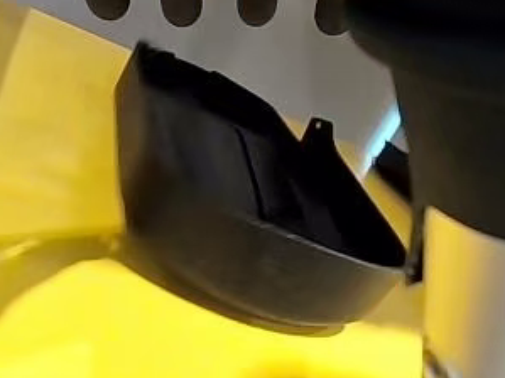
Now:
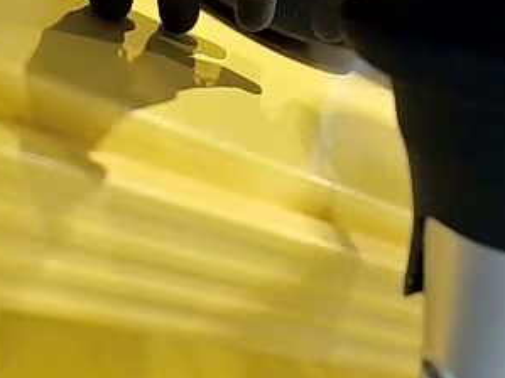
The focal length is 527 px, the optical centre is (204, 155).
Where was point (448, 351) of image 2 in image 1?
on the gripper
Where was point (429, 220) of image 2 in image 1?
on the gripper
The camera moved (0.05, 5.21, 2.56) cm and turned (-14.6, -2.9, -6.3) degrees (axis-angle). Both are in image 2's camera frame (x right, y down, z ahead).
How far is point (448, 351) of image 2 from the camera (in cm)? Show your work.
Match in image 1: it moves with the camera, so can't triangulate
Estimated depth ~ 7.7 cm
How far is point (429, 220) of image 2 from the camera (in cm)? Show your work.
Match in image 1: it moves with the camera, so can't triangulate
Estimated depth ~ 7.2 cm
